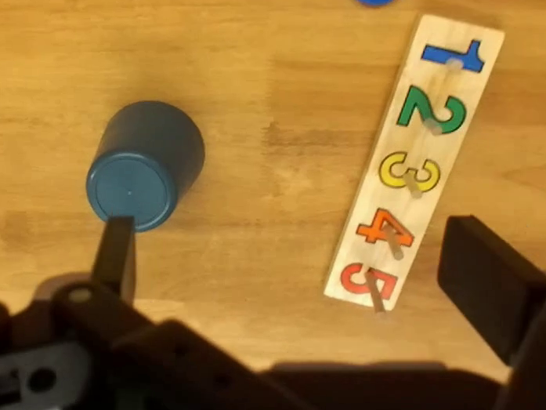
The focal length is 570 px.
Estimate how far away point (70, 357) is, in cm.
11.2
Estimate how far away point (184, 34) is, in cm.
39.5
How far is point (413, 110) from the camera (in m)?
0.39
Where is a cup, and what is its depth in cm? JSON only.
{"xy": [146, 165], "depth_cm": 34.0}
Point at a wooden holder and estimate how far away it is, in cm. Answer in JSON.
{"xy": [414, 163], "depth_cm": 40.1}
